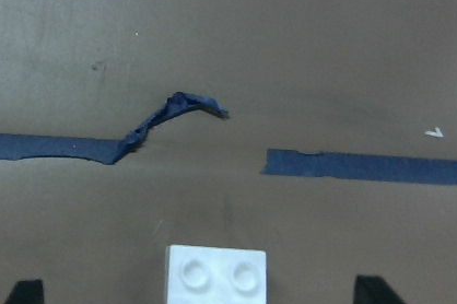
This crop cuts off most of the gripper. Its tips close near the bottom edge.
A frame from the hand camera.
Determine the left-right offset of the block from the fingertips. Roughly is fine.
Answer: 7 millimetres to the right.
